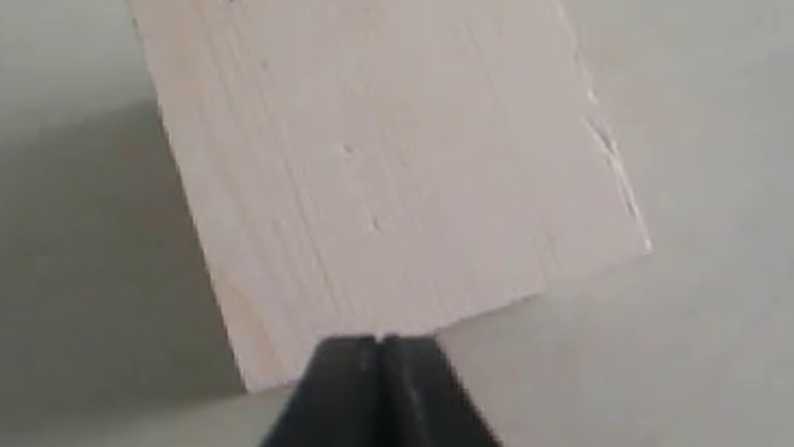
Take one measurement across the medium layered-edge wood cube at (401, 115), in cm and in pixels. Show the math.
Physical size ~ 7.8 cm
Edges: (184, 188), (579, 56)
Apparent size = sqrt((579 - 184)**2 + (188 - 56)**2) = 416 px
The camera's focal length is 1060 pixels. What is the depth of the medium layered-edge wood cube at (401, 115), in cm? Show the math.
Depth = focal length * physical size / apparent size = 1060 * 7.8 / 416 = 19.9 cm
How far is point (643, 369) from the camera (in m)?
0.270
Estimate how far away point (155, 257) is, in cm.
26.4
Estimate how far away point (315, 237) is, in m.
0.189
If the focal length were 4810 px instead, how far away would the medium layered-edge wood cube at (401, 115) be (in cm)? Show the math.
Depth = focal length * physical size / apparent size = 4810 * 7.8 / 416 = 90.2 cm
